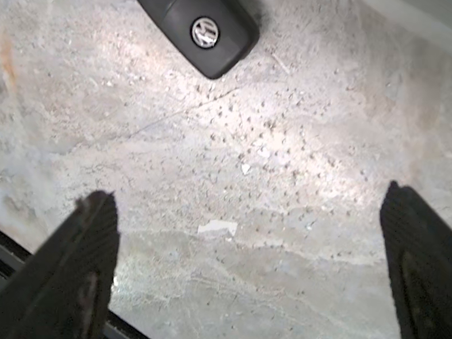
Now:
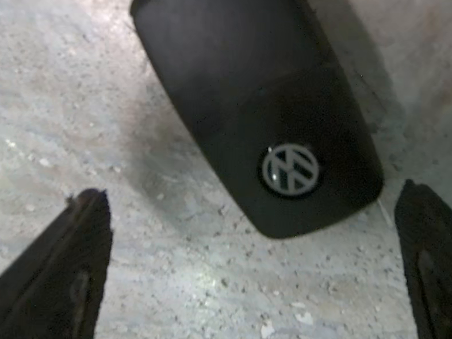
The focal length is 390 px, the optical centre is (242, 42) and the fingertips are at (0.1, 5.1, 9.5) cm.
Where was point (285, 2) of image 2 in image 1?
out of view
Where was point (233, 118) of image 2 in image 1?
[173, 12]
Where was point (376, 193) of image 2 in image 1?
[255, 40]
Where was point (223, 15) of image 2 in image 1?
out of view
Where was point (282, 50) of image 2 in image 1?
out of view
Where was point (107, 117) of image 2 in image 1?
[133, 49]
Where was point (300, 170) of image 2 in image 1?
[209, 31]
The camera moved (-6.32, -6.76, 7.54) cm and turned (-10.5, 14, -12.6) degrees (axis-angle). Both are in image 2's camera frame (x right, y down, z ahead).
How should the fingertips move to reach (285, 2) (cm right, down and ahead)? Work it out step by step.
Same point in image 1: out of view, so can't triangulate
Depth ≈ 8.1 cm
Right of the camera = (x − centre x) × depth ÷ focal length = (285 − 242) × 8.1 ÷ 390 = 0.9 cm
Down from the camera = (y − centre y) × depth ÷ focal length = (2 − 42) × 8.1 ÷ 390 = -0.8 cm
Offset = (right, down, depth) − fingertips = (0.9, -0.8, 8.1) − (0.1, 5.1, 9.5) = (0.8, -5.9, -1.4) cm
Between the fingers? no
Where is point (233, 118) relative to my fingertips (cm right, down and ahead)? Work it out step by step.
Same point in image 1: (173, 12)
Lens distortion: small
Without the rotation = (173, 12) rotated by (10.5, -14, 12.6) degrees = (82, -94)
Disparity in y = -94 − 118 = -212 px
Pixels from centre = -94 − 42 = -136 px
Depth = (focal length × move down − pixels from centre × move ahead) ÷ disparity = (390 × (-6.76) − (-136) × 7.54) ÷ (-212) = (-2636.4 − (-1025.44)) ÷ (-212) = -1610.96 ÷ (-212) = 7.6 cm
Right of the camera = (x − centre x) × depth ÷ focal length = (233 − 242) × 7.6 ÷ 390 = -0.2 cm
Down from the camera = (y − centre y) × depth ÷ focal length = (118 − 42) × 7.6 ÷ 390 = 1.5 cm
Offset = (right, down, depth) − fingertips = (-0.2, 1.5, 7.6) − (0.1, 5.1, 9.5) = (-0.3, -3.6, -1.9) cm
Between the fingers? no
